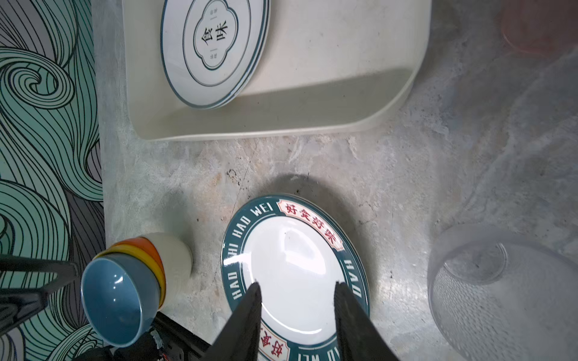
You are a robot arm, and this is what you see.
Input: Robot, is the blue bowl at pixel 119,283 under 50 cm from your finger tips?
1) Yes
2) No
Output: 1) Yes
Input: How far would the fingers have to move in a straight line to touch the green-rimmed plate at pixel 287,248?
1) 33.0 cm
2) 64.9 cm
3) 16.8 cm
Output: 3) 16.8 cm
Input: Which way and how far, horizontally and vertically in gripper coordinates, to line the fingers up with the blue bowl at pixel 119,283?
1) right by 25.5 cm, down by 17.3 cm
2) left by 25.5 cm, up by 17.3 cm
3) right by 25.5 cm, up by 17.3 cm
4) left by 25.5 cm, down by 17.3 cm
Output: 4) left by 25.5 cm, down by 17.3 cm
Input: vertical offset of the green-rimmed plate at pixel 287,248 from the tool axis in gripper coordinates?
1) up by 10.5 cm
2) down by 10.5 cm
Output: 2) down by 10.5 cm
